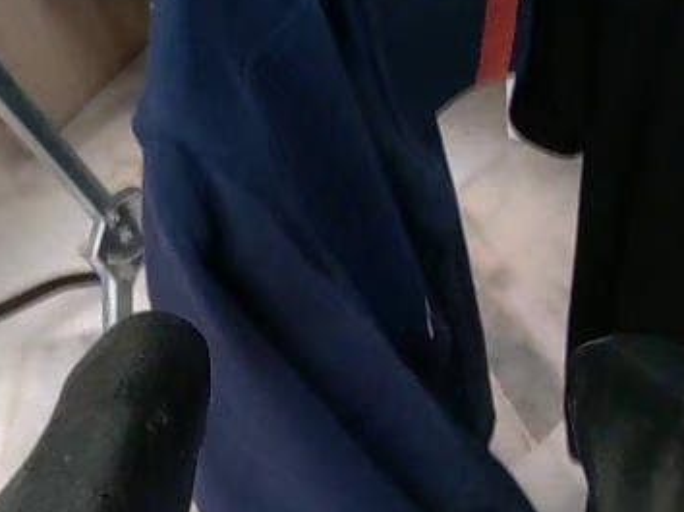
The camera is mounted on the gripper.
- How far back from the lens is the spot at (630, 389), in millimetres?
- It's 86 mm away.
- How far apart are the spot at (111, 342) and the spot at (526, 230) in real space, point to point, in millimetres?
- About 917 mm apart.
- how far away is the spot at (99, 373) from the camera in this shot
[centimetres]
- Close to 8.0 cm.
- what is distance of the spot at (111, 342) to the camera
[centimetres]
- It's 9.0 cm away.
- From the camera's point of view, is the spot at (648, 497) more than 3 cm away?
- Yes.
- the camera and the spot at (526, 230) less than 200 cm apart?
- Yes.
